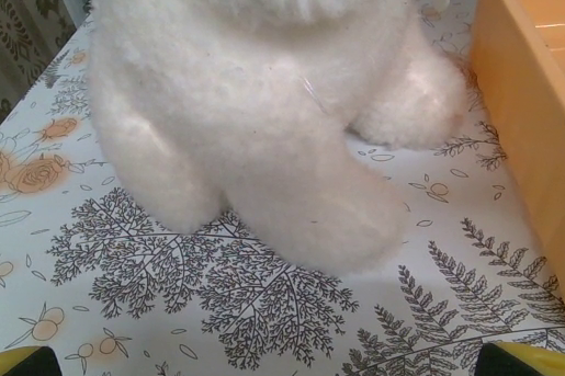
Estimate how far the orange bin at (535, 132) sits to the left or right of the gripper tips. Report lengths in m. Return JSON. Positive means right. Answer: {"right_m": 0.098}
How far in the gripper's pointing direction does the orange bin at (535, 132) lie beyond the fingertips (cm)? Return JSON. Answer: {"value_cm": 8.1}
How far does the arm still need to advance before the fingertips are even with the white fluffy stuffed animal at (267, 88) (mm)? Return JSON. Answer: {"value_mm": 55}
